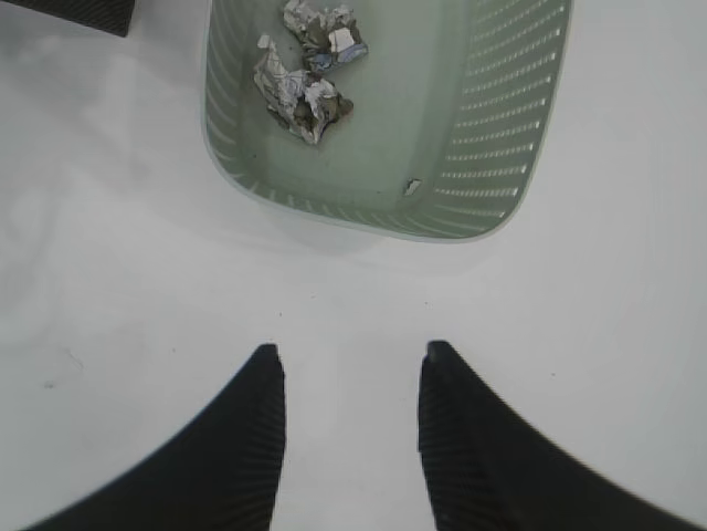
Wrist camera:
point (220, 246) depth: 30.9 centimetres
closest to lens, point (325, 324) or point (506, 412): Point (506, 412)
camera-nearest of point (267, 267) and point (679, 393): Point (267, 267)
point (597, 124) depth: 36.1 centimetres
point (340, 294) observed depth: 32.5 centimetres
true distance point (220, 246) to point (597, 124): 25.5 centimetres
